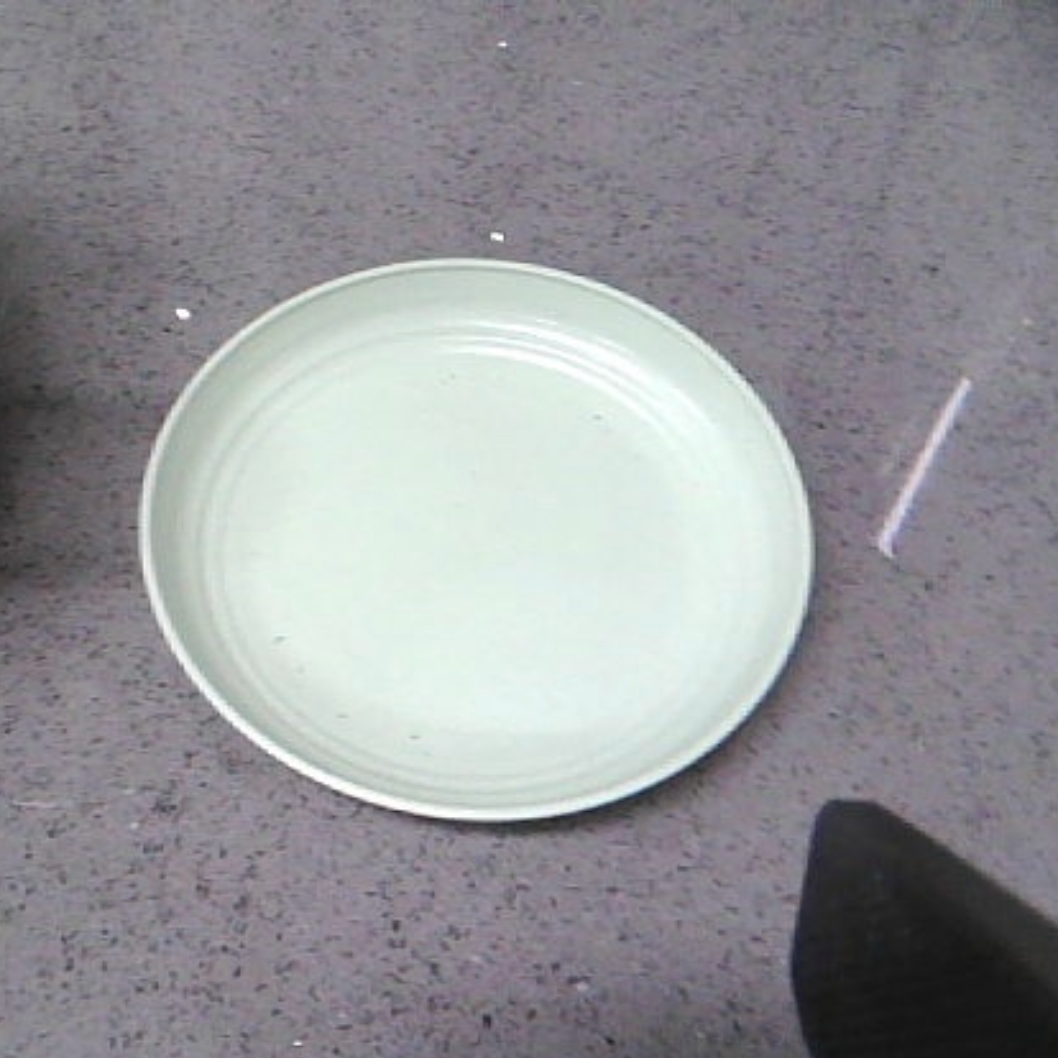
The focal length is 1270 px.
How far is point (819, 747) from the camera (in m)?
0.368
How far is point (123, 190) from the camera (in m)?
0.485
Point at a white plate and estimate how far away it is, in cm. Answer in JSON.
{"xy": [476, 522], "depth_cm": 39.6}
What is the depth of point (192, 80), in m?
0.519
